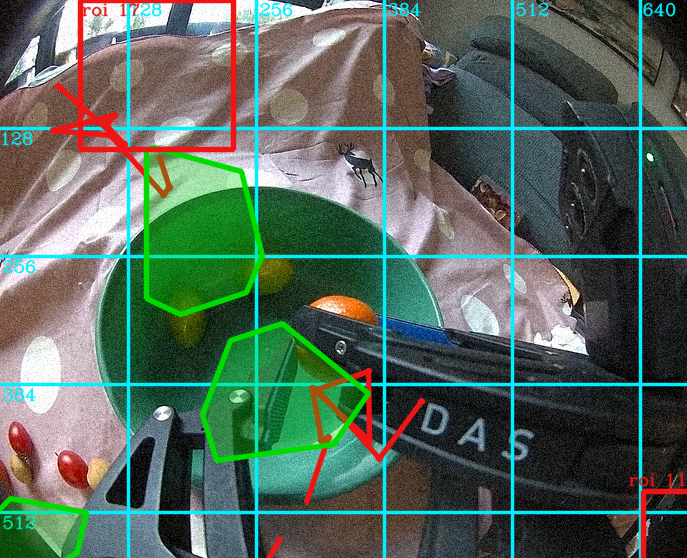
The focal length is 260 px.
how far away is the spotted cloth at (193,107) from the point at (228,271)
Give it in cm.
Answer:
33.5 cm
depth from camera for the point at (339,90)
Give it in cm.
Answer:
38.8 cm
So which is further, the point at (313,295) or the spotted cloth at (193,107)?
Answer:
the spotted cloth at (193,107)
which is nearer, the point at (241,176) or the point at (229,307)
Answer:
the point at (229,307)
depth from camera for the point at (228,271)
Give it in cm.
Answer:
20.8 cm
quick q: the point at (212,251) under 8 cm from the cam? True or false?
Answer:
false
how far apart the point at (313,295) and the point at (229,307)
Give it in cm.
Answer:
7.5 cm
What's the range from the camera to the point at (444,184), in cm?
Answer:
51.4 cm
